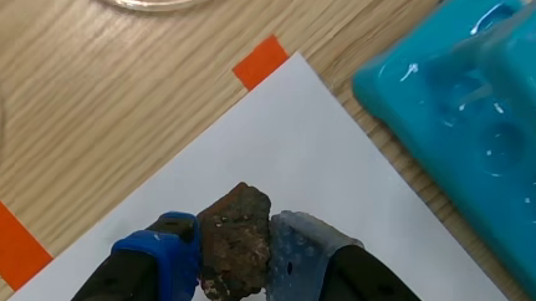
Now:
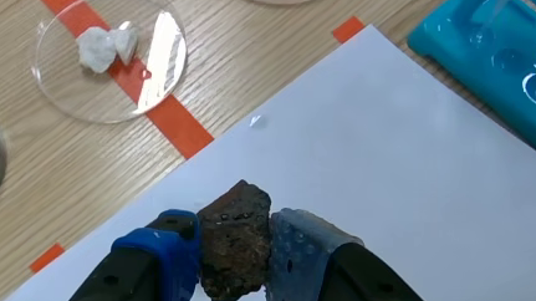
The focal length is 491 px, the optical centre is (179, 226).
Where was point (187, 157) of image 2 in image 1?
[15, 287]
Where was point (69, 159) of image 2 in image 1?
out of view
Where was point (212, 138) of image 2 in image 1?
[50, 257]
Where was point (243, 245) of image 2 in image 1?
moved
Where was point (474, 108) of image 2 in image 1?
[432, 212]
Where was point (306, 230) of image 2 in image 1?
on the gripper
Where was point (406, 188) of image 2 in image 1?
out of view
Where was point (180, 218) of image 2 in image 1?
on the gripper
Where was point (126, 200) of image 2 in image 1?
out of view
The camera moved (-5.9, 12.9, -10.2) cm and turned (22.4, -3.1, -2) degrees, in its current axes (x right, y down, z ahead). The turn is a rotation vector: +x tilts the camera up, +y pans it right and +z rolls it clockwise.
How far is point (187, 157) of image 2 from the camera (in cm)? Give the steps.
Same point in image 1: (15, 287)
Lens distortion: small
With the camera's turn undone = (15, 287) rotated by (-22.4, 3.1, 2) degrees = (18, 494)
Disparity in y = 494 − 157 = 337 px
Pixels from centre = 494 − 226 = 268 px
Depth = (focal length × move down − pixels from centre × move ahead) ÷ disparity = (491 × 12.9 − 268 × (-10.2)) ÷ 337 = (6333.9 − (-2733.6)) ÷ 337 = 9067.5 ÷ 337 = 26.9 cm
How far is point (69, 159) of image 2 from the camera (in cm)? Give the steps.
Same point in image 1: out of view, so can't triangulate
Depth by eye ≈ 27.2 cm
